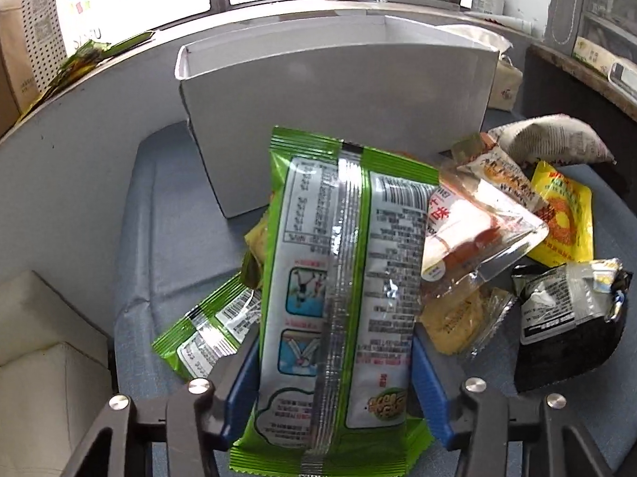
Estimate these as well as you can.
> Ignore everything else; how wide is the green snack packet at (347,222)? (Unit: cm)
Approx. 5.7 centimetres
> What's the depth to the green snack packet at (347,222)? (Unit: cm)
Approx. 10.9 centimetres
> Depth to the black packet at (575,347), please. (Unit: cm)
Approx. 11.5 centimetres
